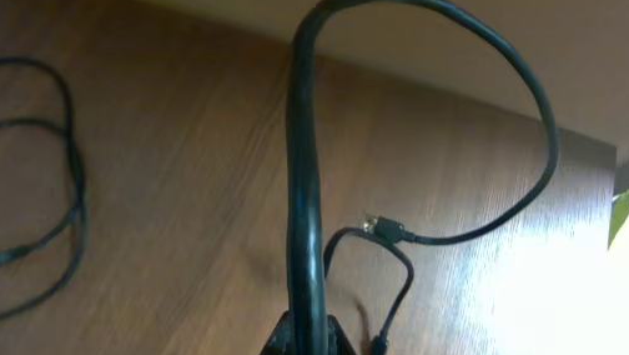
* **depth of the point at (x=524, y=250) (m):** 0.42
* **depth at the point at (x=514, y=188) (m):** 0.45
* **direct distance the point at (x=514, y=188)–the point at (x=167, y=18) (m):** 0.47
* **camera-to-point at (x=442, y=264) distance (m):** 0.41
* **depth of the point at (x=402, y=309) (m):** 0.40
* **far object the point at (x=560, y=306) vs the point at (x=167, y=18):** point at (x=167, y=18)
* **the point at (x=127, y=114) range from camera (m):** 0.47
